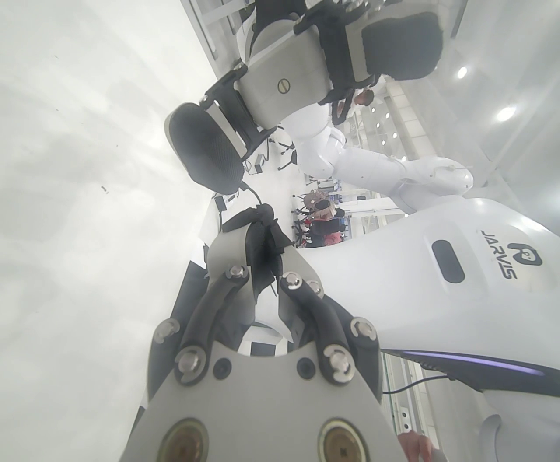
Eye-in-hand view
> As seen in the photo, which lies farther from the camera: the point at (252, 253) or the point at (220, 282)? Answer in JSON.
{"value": "point at (252, 253)"}
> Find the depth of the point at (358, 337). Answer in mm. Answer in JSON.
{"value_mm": 72}
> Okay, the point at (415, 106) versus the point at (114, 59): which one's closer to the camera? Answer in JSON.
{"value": "point at (114, 59)"}
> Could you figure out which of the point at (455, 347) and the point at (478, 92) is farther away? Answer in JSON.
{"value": "point at (478, 92)"}
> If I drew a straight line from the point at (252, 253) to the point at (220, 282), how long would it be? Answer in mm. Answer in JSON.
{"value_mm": 26}
